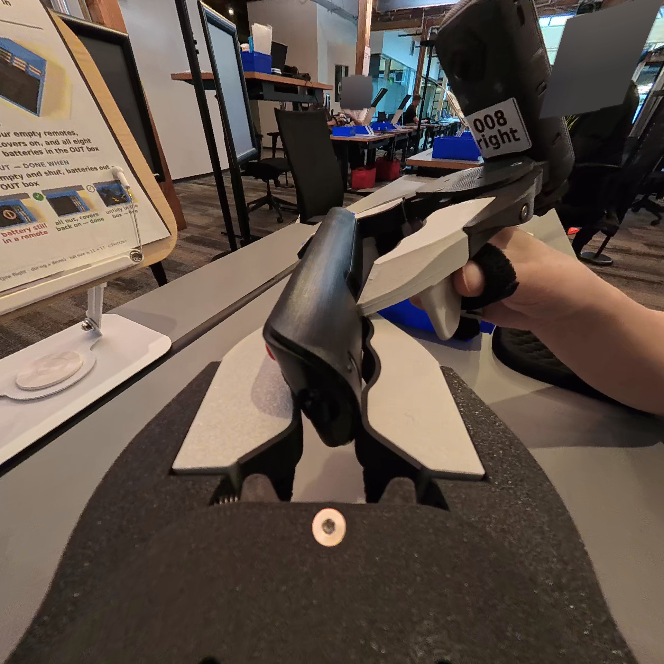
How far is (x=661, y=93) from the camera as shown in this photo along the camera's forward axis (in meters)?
1.17

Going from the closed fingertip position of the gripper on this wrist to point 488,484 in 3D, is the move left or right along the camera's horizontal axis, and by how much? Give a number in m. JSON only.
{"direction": "right", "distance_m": 0.035}

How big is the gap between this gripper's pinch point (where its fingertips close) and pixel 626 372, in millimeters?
261

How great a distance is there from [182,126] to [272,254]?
17.040 feet

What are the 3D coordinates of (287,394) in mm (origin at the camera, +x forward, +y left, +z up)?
(82, 13, -18)

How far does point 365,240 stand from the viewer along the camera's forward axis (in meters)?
0.22

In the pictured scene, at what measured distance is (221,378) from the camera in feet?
0.28

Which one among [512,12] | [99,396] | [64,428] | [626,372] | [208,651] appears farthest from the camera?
[99,396]

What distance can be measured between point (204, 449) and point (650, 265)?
11.995 feet

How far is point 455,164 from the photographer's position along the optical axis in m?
1.56

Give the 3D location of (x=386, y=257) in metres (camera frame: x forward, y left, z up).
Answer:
(0.122, -0.024, 0.033)

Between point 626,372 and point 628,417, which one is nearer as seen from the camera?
point 626,372

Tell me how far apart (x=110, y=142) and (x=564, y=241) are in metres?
1.10

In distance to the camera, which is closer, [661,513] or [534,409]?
[661,513]

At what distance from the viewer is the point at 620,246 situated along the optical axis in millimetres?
2694

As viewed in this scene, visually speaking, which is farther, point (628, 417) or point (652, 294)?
point (652, 294)

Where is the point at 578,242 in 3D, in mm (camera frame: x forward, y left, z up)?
(1700, -1502, 543)

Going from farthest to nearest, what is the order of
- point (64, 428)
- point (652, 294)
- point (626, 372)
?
point (652, 294) → point (64, 428) → point (626, 372)

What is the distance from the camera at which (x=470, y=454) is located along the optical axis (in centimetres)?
6.6

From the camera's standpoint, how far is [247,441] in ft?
0.22

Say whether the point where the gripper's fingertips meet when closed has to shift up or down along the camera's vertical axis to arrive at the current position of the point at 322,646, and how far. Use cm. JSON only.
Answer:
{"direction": "down", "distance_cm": 5.0}

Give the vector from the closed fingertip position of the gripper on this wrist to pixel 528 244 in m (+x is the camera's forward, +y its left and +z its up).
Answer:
(0.032, -0.126, 0.047)

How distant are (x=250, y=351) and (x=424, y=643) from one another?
8.1cm

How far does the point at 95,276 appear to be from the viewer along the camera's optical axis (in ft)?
0.85

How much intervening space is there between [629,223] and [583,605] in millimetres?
4897

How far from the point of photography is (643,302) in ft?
6.25

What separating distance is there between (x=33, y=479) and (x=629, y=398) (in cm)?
53.8
